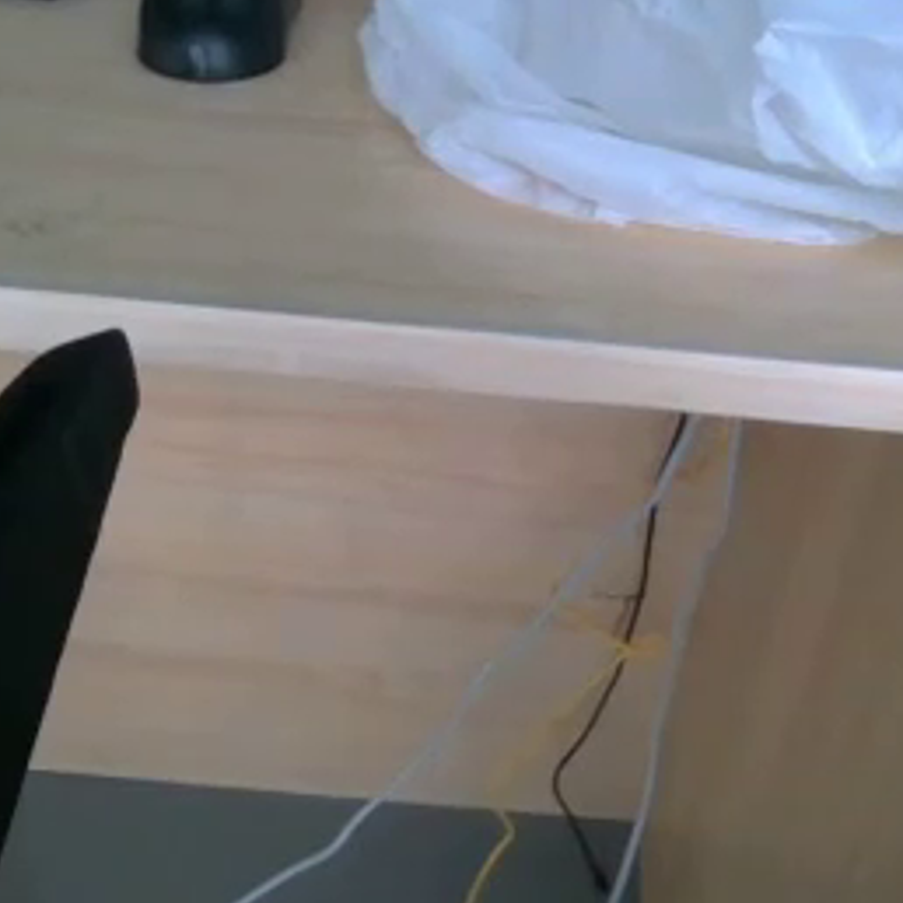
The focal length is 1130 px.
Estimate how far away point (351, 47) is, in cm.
39.8
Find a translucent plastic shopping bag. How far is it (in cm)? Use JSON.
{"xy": [789, 5], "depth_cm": 24.3}
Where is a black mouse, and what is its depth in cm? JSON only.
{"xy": [218, 5], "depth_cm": 37.1}
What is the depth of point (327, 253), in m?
0.29
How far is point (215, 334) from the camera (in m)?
0.27
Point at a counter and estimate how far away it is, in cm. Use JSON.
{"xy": [610, 330], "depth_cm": 26.7}
